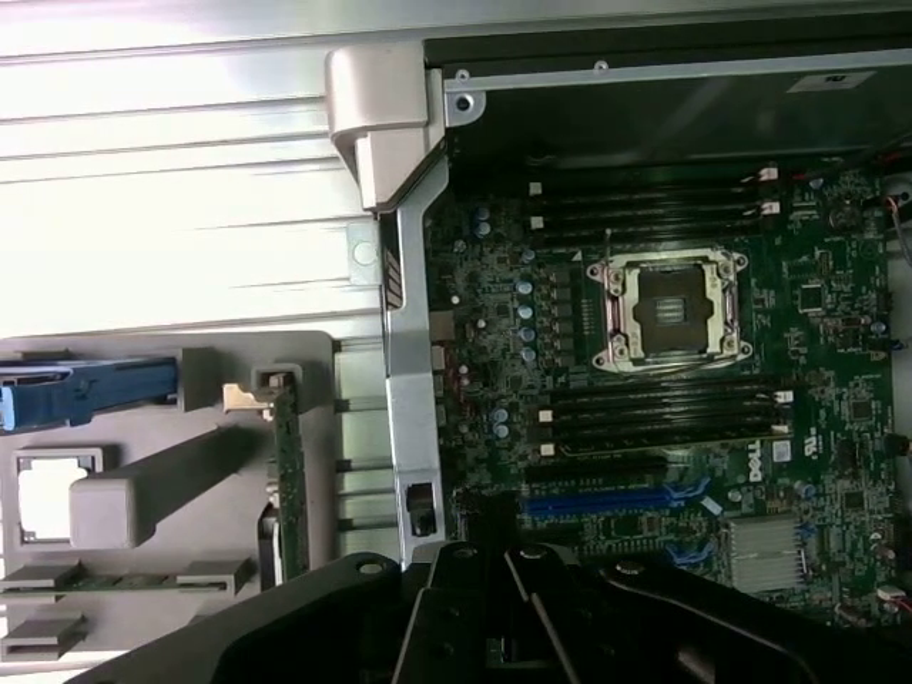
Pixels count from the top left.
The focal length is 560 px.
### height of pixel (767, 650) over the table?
28.4cm

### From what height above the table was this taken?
36.1cm

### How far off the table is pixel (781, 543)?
1.6cm

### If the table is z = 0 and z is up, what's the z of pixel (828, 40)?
14.6cm

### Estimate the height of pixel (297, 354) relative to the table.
0.0cm

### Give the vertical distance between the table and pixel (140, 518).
13.6cm

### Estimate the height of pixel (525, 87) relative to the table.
16.1cm

